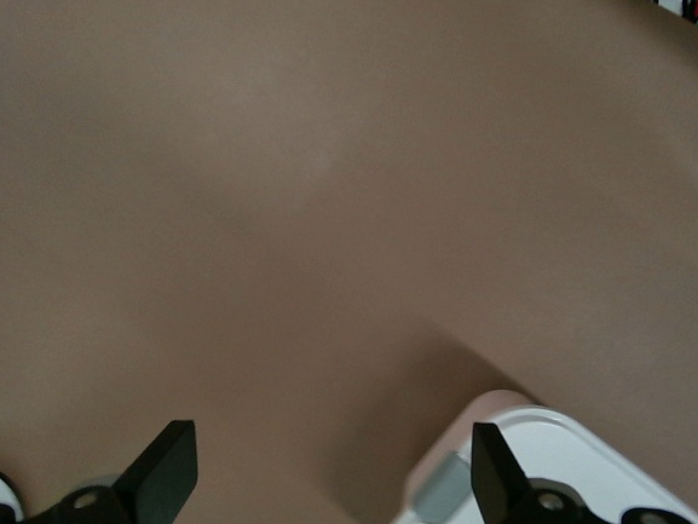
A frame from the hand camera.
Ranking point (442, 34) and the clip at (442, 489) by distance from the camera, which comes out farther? point (442, 34)
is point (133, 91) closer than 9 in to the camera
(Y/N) N
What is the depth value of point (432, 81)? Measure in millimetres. 539 mm
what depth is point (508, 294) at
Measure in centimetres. 54.0 cm
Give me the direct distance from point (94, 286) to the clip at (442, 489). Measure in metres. 0.475 m
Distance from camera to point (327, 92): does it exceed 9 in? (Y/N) Y
